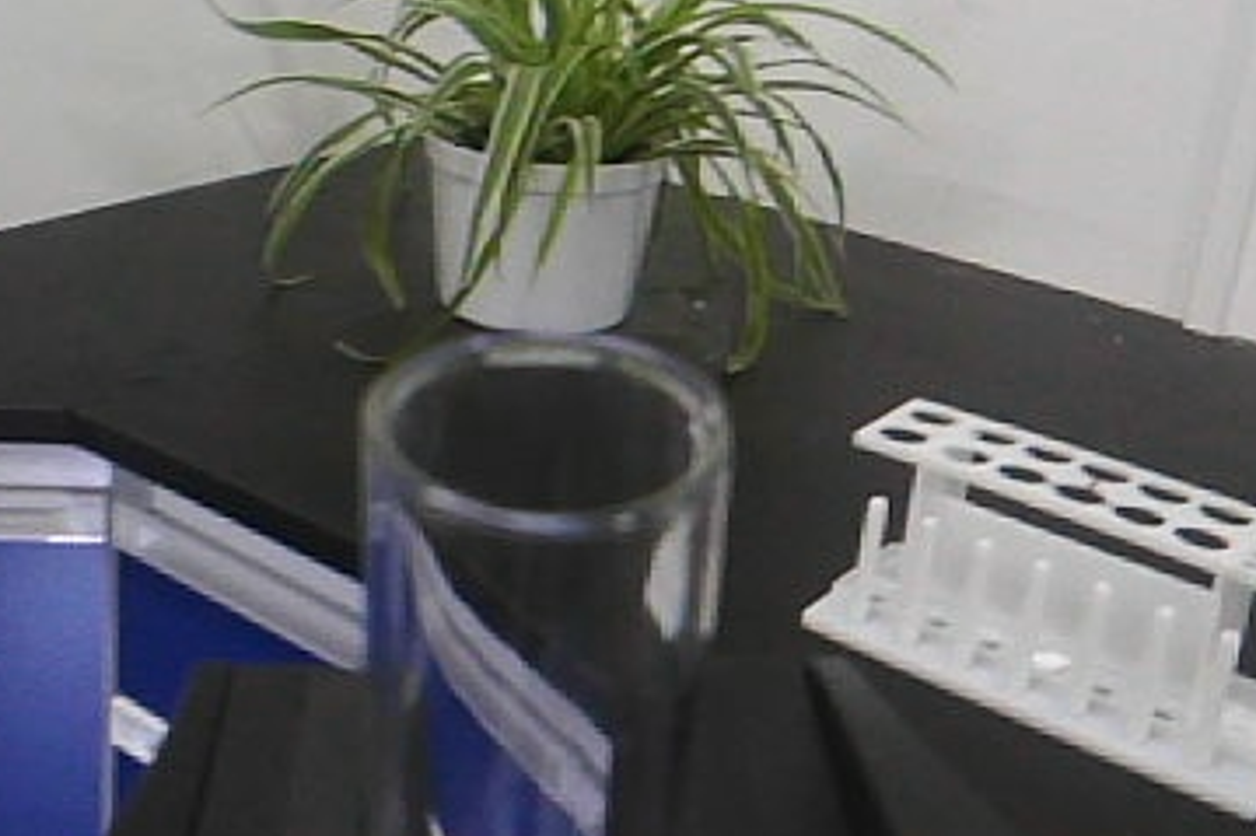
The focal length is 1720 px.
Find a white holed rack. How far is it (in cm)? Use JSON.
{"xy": [1114, 652], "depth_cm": 80.3}
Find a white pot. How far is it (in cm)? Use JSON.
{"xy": [575, 292], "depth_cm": 117.8}
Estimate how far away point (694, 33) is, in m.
1.114
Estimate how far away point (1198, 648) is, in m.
0.776
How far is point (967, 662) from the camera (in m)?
0.821
